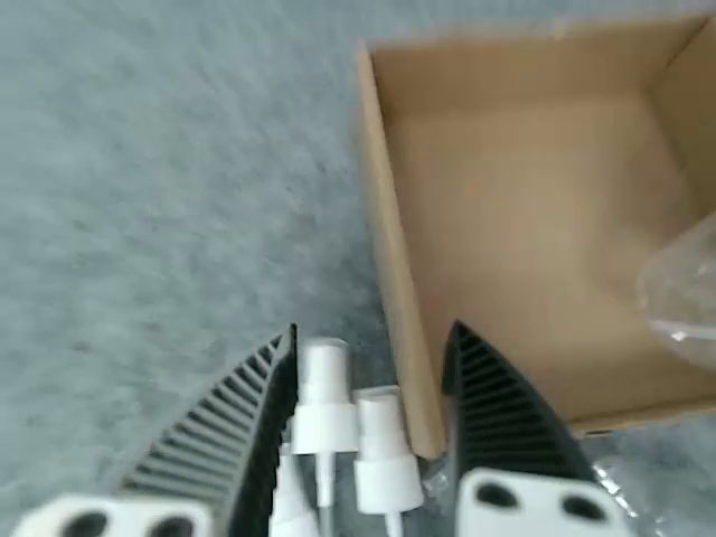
Prompt: Tell me how far into the scene the spot at x=326, y=448 sits, measured from the camera. Measure in millimetres. Digits only.
Response: 192

Prompt: Tell me the distance from the viewpoint to the spot at x=629, y=60. Measure in millimetres. Digits only.
Response: 267

Prompt: Report the depth value at the spot at x=137, y=295. Measure in millimetres. Digits only.
Response: 256

Prompt: What is the depth value of the spot at x=67, y=434, in millimetres? Digits only.
Response: 231

Prompt: camera distance: the spot at x=75, y=457 less than the spot at x=369, y=19?
Response: Yes.

Prompt: Camera distance of the spot at x=250, y=321, in millimetres? Digits only.
Response: 248

